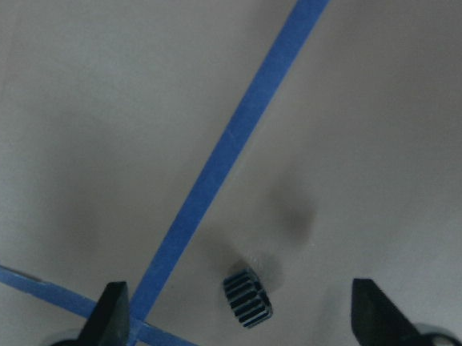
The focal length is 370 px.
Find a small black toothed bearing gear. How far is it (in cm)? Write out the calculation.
Position in the image: (247, 295)
Opposite edges: (230, 307), (263, 290)
Size in the image = √((263 − 230)² + (307 − 290)²) = 37 px
Physical size ≈ 1.6 cm
Distance from the camera = focal length × physical size ÷ size in the image = 370 × 1.6 ÷ 37 = 16.0 cm
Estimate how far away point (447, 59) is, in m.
0.141
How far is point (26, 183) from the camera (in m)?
0.150
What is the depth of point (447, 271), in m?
0.165
